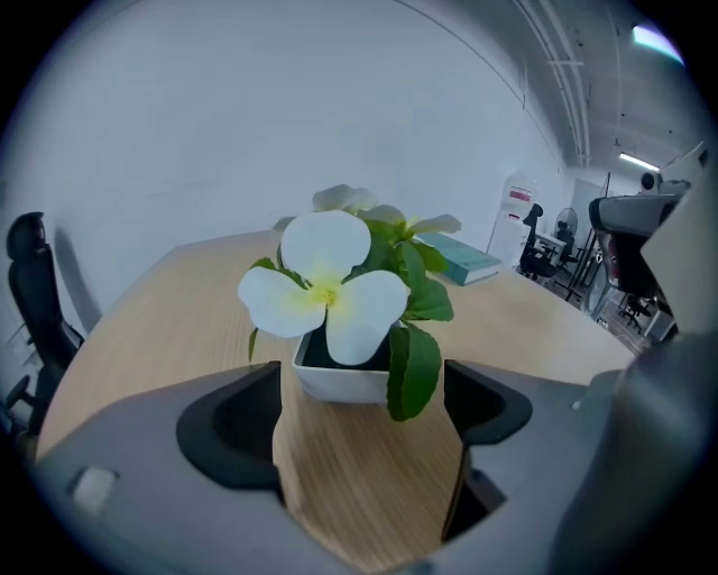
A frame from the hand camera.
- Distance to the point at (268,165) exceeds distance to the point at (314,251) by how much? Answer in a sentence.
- The point at (268,165) is 44.6 cm farther back.
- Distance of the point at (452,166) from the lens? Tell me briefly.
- About 84.2 cm from the camera.
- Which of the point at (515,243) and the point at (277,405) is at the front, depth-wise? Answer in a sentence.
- The point at (277,405) is nearer.
